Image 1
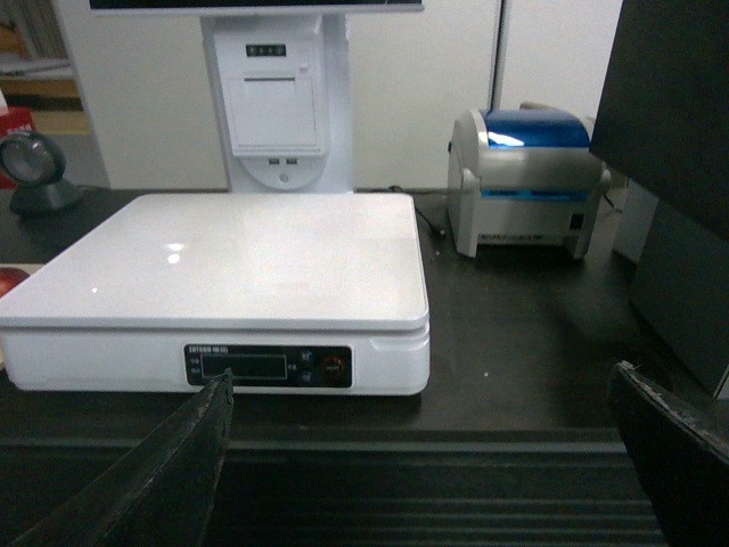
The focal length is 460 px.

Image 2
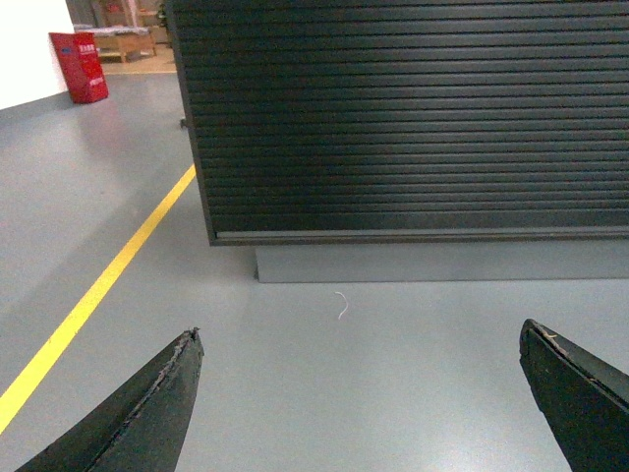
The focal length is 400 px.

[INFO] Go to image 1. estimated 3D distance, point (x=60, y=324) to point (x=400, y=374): 0.271 meters.
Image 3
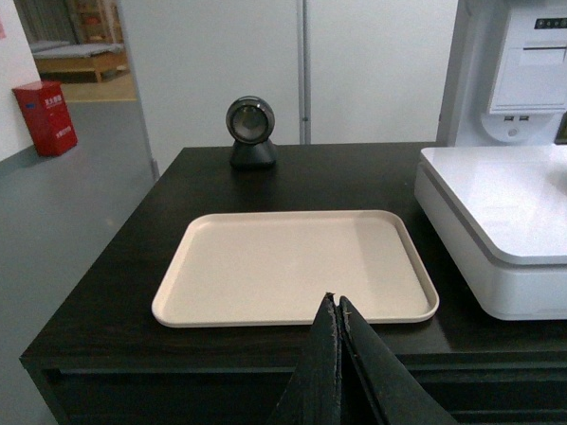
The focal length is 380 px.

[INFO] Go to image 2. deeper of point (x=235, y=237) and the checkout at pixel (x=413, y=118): Point (x=235, y=237).
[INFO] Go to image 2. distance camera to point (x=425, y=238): 0.908 meters.
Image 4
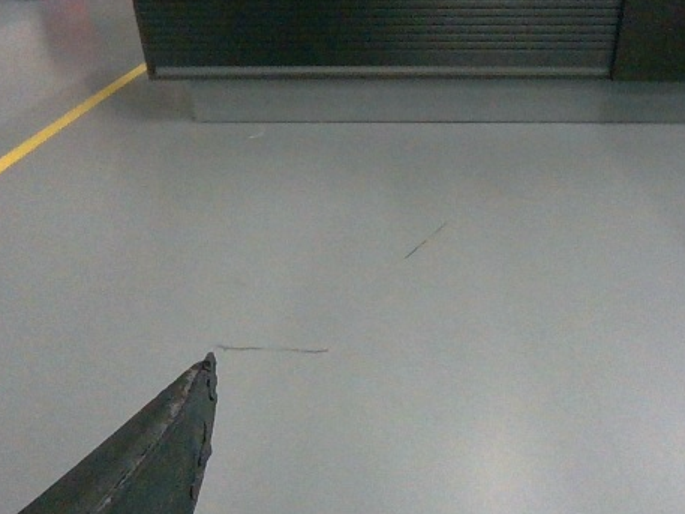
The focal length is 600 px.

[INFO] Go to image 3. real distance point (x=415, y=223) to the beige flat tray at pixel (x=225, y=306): 0.295 meters.
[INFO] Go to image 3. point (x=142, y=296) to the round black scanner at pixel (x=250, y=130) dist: 0.401 meters.
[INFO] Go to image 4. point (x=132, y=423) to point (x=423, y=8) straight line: 1.585 meters.
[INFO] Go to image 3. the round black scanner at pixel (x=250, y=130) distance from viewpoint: 0.736 meters.
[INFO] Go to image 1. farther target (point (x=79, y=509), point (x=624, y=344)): Point (x=624, y=344).
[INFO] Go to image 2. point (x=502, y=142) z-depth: 0.801 meters.
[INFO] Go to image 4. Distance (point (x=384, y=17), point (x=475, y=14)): 0.232 meters.
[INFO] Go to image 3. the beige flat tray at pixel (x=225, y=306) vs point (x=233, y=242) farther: Point (x=233, y=242).
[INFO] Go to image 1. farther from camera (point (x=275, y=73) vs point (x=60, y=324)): Point (x=275, y=73).
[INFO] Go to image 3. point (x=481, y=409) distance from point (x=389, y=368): 0.367 meters.
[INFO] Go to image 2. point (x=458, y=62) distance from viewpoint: 0.733 meters.
